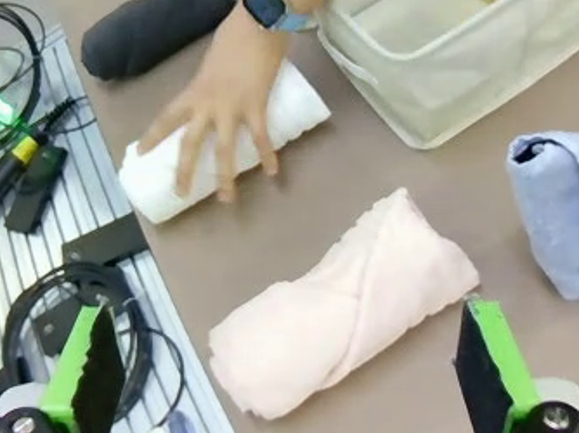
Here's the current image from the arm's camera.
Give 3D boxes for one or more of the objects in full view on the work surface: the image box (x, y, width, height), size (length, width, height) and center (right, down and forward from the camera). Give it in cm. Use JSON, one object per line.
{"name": "pink rolled towel", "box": [210, 189, 270, 230], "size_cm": [21.6, 8.4, 9.0], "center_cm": [4.5, 8.5, 51.7]}

